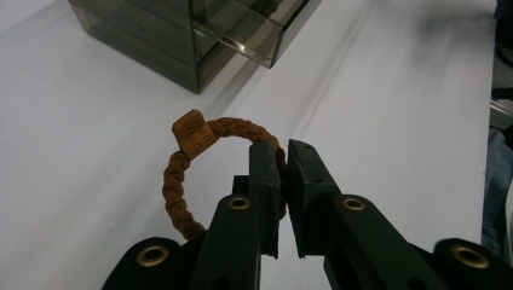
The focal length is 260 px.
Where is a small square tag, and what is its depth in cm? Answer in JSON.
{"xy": [194, 133], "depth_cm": 9.0}
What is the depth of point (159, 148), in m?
0.21
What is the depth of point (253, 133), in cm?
9.7
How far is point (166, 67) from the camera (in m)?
0.23
